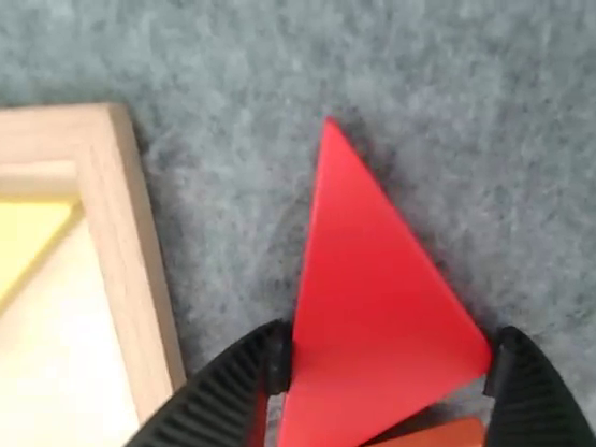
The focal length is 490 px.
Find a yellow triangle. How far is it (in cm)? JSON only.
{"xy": [32, 226], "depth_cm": 10.0}
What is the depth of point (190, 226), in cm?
11.0
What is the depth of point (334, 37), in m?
0.096
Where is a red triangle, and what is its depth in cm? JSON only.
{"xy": [388, 341], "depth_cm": 11.0}
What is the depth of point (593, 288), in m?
0.114
